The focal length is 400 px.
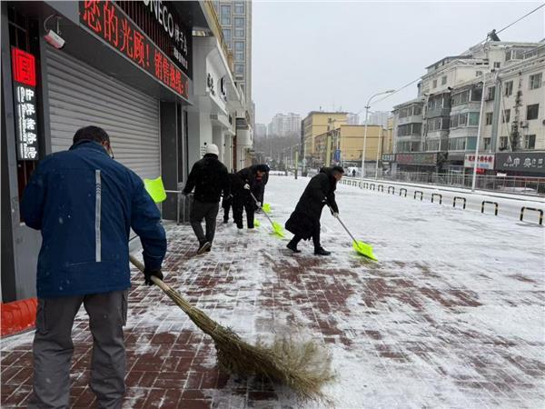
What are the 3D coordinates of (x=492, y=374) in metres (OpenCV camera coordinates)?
(1.78, 1.37, 3.20)

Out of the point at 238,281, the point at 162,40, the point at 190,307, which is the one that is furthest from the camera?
the point at 162,40

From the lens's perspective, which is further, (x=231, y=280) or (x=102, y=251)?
(x=231, y=280)

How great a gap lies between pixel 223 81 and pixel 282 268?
432 inches

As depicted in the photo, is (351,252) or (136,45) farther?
(351,252)

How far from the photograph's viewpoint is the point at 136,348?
3406 millimetres

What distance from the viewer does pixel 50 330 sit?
2246mm

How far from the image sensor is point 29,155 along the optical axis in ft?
12.2

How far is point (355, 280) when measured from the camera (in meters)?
5.61

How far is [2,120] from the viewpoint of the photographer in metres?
3.37

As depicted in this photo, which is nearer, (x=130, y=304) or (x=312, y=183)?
(x=130, y=304)

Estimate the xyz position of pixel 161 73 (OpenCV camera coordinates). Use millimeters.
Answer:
(-2057, -2426, 7328)

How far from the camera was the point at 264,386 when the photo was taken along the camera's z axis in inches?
114

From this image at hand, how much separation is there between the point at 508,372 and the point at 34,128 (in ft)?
15.5

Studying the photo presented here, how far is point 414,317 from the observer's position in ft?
14.3

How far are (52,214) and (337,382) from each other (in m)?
2.28

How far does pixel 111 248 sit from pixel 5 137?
1.98 meters

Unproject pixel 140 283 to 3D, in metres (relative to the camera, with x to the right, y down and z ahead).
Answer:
(-1.74, 1.03, 5.21)

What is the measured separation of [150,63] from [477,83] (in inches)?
1600

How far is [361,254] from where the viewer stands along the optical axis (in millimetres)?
7082

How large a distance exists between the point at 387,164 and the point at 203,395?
60.7 meters

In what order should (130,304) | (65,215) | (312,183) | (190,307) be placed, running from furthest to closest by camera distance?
(312,183) > (130,304) > (190,307) > (65,215)

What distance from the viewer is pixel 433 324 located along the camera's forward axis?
419 centimetres
